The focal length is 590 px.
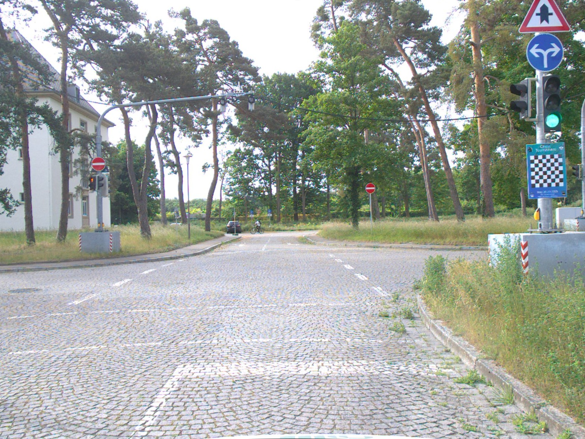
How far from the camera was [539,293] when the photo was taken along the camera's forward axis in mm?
6262

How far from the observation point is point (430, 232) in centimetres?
3117

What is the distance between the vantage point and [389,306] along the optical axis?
1005cm

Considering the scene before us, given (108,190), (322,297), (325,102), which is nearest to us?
(322,297)

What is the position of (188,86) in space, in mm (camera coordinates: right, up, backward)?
(-5434, 6604, -30813)

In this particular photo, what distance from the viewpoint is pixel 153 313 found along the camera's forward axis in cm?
994

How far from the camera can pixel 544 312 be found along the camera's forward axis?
6.25m

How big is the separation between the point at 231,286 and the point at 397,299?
14.0 ft

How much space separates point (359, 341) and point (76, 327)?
449 cm

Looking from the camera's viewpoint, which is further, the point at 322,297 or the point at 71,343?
the point at 322,297

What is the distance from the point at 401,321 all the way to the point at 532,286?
77.5 inches

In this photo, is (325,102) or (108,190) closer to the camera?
(108,190)

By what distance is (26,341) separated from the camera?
819 centimetres

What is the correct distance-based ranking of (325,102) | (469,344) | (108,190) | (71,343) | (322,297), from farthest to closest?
(325,102)
(108,190)
(322,297)
(71,343)
(469,344)

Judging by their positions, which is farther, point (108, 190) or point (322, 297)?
point (108, 190)

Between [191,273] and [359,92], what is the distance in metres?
23.7

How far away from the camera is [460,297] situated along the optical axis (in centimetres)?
804

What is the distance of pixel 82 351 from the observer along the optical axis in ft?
24.0

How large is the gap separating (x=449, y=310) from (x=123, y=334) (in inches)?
180

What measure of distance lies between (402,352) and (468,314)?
3.76ft

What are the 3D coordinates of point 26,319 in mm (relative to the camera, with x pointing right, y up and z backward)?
(-4566, -1635, -10161)

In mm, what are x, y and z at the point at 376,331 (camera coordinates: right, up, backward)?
(1149, -1453, -8050)

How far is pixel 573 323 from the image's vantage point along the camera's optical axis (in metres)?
5.60
